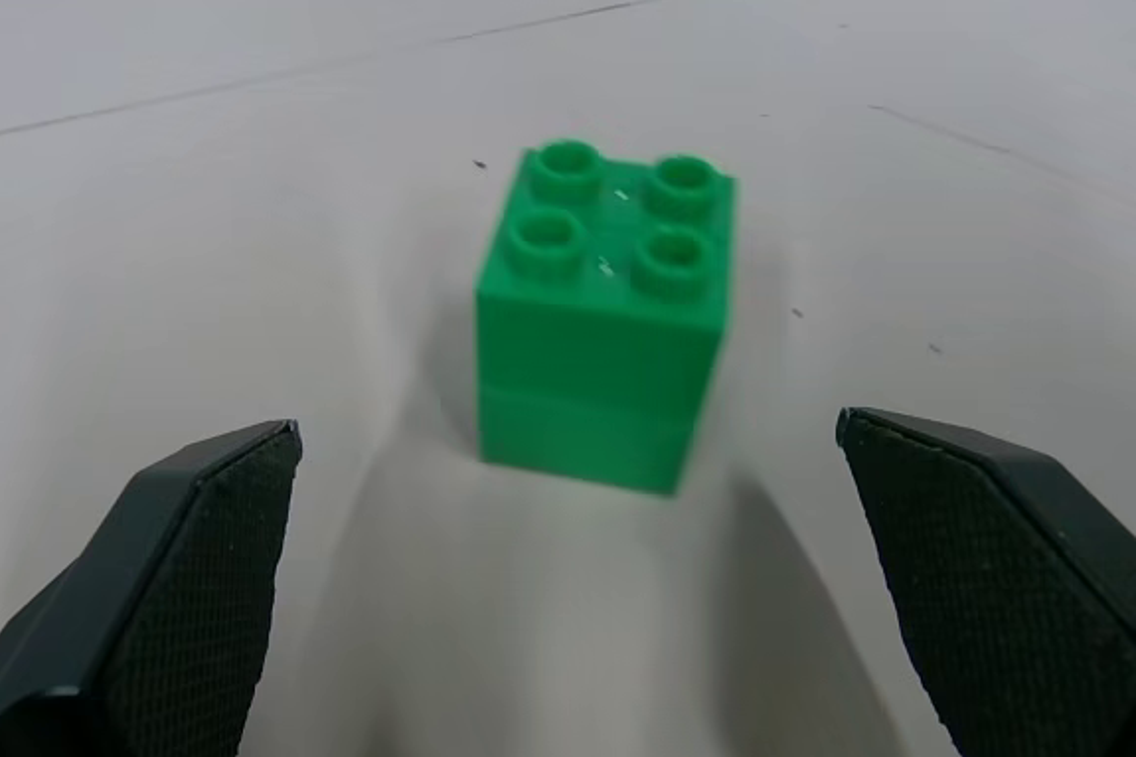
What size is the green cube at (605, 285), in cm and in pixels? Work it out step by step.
Actual size ≈ 4.7 cm
Edges: (568, 475), (630, 161)
Apparent size = √((630 - 568)² + (475 - 161)²) = 320 px
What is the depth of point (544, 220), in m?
0.10
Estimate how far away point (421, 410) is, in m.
0.13
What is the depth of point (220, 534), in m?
0.07
